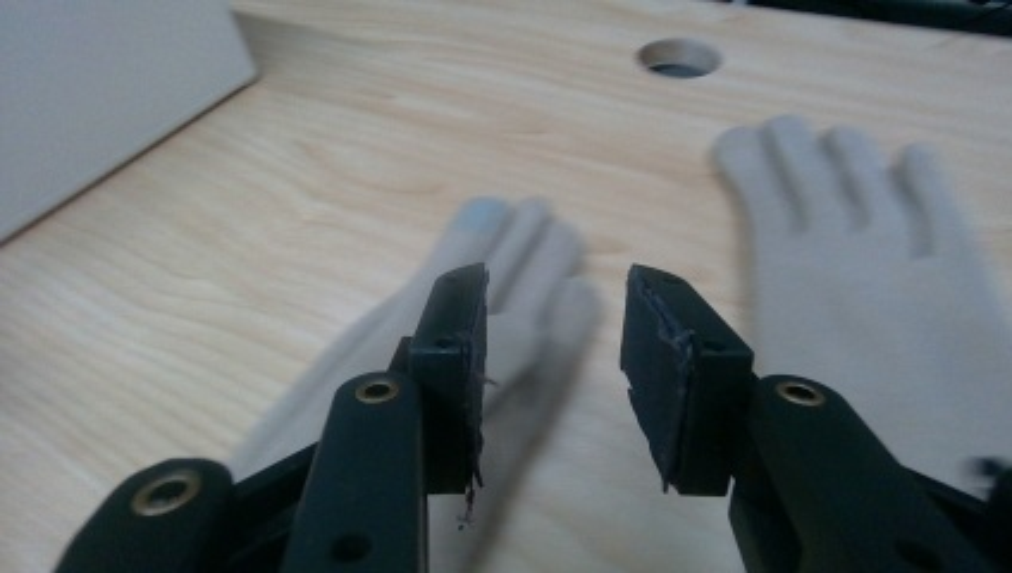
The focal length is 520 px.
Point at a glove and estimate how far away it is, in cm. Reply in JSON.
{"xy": [879, 313], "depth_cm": 16.8}
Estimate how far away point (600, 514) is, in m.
0.152
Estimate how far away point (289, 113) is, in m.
0.302
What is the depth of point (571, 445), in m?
0.165
